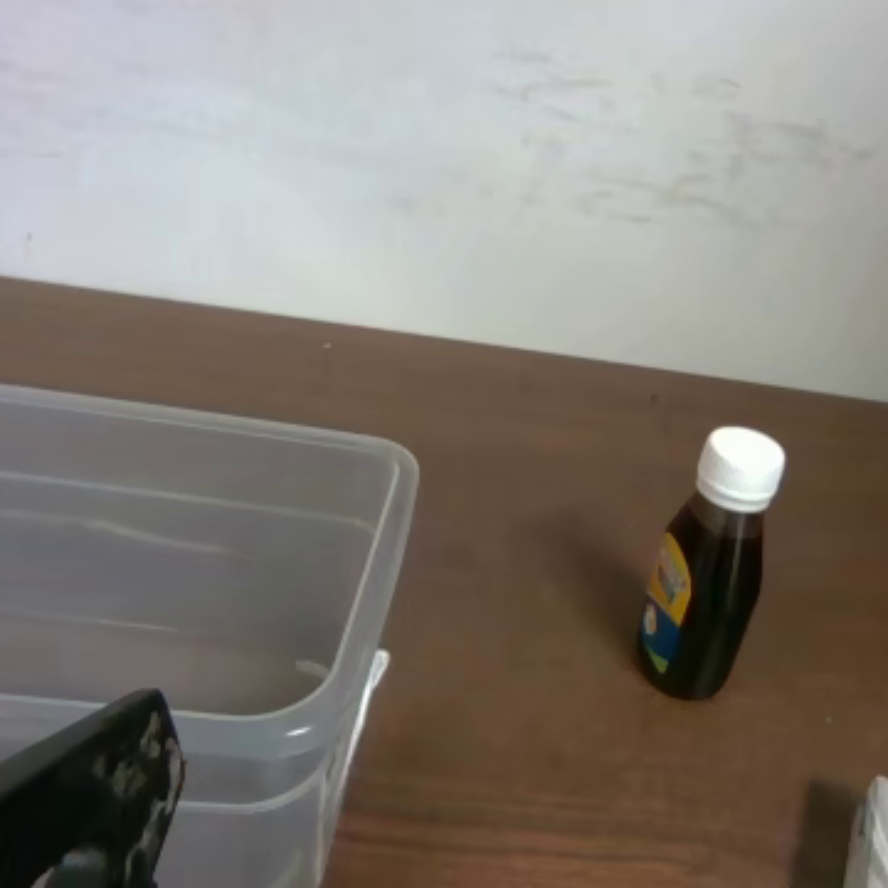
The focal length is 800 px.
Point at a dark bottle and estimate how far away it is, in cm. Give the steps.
Pixel: (701, 603)
Endpoints: (663, 547), (758, 579)
Apparent size = √((758 - 663)² + (579 - 547)²) = 100 px
True size ≈ 3.9 cm
Depth = focal length · true size / apparent size = 800 · 3.9 / 100 = 31.2 cm
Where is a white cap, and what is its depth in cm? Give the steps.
Pixel: (746, 457)
Endpoints: (727, 509), (753, 430)
Apparent size = √((753 - 727)² + (509 - 430)²) = 83 px
True size ≈ 3.2 cm
Depth = focal length · true size / apparent size = 800 · 3.2 / 83 = 30.8 cm
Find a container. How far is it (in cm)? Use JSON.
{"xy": [60, 551], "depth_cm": 29.6}
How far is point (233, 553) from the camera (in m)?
0.298
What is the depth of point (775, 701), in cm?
34.5
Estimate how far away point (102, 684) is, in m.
0.288
